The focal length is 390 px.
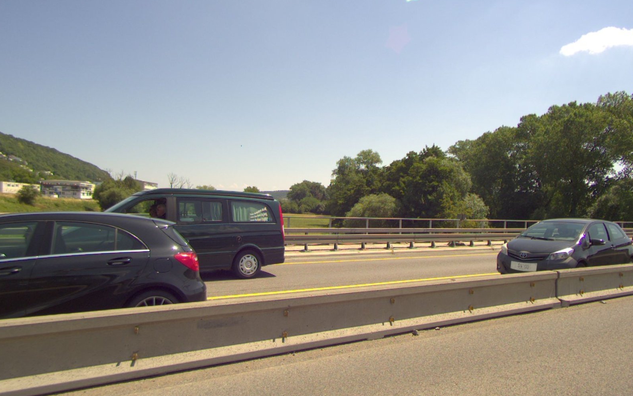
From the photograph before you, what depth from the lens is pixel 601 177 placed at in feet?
261

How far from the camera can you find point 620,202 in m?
65.5

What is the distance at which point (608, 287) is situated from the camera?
7851 mm

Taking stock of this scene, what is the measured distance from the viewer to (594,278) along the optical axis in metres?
7.70

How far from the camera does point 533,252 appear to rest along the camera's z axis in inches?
363

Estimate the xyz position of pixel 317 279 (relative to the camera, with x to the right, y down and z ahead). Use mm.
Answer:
(25, 1723, 8599)

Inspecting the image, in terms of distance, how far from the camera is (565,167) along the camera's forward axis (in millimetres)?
82200

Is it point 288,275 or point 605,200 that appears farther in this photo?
point 605,200

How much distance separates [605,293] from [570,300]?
4.33ft

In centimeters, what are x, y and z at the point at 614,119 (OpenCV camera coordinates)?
(4665, -1166, 6395)

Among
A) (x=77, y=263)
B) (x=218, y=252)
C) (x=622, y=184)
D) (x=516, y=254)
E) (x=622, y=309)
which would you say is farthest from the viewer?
(x=622, y=184)

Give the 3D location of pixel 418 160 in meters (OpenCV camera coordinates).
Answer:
(19.48, -6.93, 76.63)

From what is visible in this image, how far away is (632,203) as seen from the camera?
2520 inches

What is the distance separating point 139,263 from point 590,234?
33.0ft

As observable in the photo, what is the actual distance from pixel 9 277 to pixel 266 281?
5.32 metres

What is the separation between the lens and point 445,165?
72.3 metres

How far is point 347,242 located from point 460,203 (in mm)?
56233

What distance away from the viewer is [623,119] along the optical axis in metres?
63.1

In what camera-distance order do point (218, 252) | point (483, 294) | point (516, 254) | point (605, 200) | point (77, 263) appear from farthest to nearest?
point (605, 200) > point (516, 254) > point (483, 294) > point (218, 252) > point (77, 263)

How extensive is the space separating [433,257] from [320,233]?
13.3ft

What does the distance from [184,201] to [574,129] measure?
90702 mm

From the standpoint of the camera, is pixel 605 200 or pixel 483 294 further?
pixel 605 200

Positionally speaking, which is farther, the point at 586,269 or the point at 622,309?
the point at 586,269
